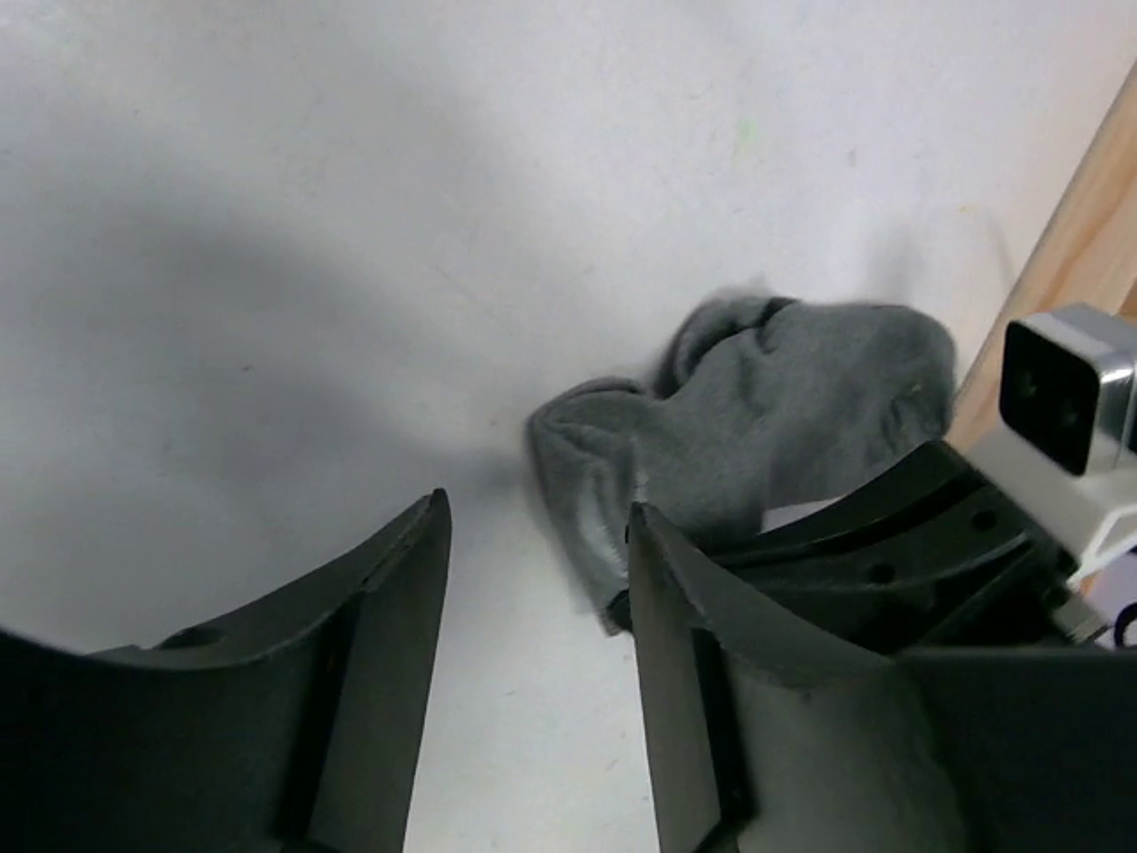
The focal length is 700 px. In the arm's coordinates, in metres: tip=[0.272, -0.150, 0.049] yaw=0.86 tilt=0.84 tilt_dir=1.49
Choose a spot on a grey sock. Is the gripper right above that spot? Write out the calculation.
Grey sock: pixel (784, 400)
Where the gripper would land: (439, 452)
Error right in the picture ≈ 0.145 m
Error up in the picture ≈ -0.021 m, after correcting for the viewing angle (in raw pixels, the point is above the landing spot)
Picture right, in the arm's axes = (cos(yaw), sin(yaw)) = (cos(0.86), sin(0.86)) = (0.652, 0.758)
Picture up, in the arm's axes = (-sin(yaw), cos(yaw)) = (-0.758, 0.652)
Move = error right × picture right + error up × picture up = 0.145 × (0.652, 0.758) + (-0.021) × (-0.758, 0.652) = (0.110, 0.096) m
Target = tip + move = (0.272, -0.150) + (0.110, 0.096) = (0.382, -0.054) m
Length of the move = √(0.110² + 0.096²) = 0.146 m
Lined up (within 0.02 m)? 0.146 ≥ 0.02, so no
